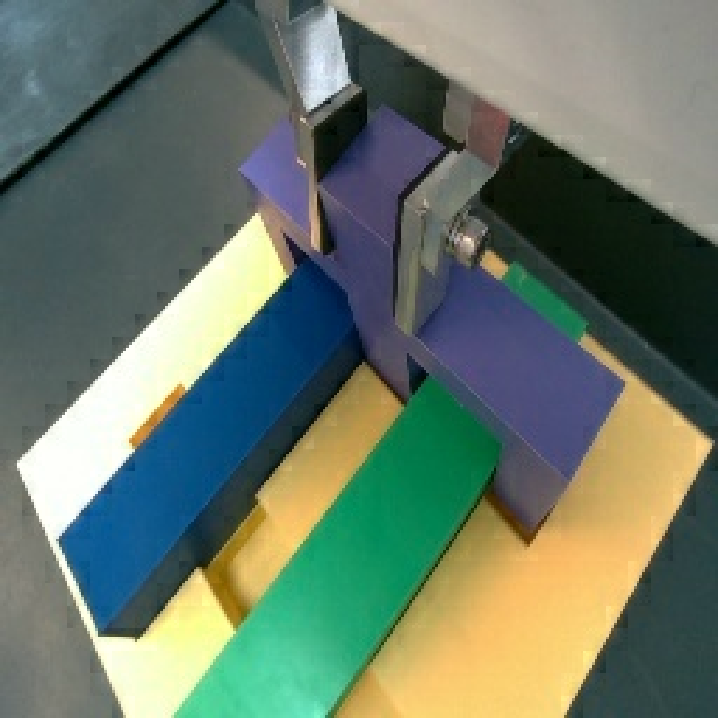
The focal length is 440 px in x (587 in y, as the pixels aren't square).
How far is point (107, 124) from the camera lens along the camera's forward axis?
0.383 metres

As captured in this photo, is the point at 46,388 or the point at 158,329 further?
the point at 46,388

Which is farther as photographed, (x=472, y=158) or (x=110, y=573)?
(x=110, y=573)

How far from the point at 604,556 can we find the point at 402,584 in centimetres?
8.6

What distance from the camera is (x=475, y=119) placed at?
0.106 meters

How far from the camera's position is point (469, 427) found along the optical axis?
17.1 cm

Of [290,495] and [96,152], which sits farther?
[96,152]

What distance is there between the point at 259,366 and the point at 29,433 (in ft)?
0.650

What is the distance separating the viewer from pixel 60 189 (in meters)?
0.361

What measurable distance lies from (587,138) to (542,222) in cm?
23.0

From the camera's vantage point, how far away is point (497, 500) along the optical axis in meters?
0.190

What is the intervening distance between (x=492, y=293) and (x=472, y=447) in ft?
0.150

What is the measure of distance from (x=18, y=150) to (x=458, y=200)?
1.361 ft

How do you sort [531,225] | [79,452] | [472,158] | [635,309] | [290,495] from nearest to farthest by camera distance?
[472,158] → [290,495] → [79,452] → [635,309] → [531,225]

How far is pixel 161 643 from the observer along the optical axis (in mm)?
181

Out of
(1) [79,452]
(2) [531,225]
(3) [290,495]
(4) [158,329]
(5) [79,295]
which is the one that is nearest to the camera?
(3) [290,495]

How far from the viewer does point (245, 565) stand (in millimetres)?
211

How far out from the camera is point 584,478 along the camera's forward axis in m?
0.186

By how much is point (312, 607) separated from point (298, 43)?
0.137 meters

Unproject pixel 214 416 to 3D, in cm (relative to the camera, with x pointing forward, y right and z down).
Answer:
(18.5, -5.8, 1.9)

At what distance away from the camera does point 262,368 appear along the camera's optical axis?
0.191 m

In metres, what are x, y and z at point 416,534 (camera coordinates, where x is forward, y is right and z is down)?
(0.159, 0.024, 0.048)

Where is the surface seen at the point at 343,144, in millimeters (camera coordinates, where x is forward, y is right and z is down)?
(144, -2, -53)
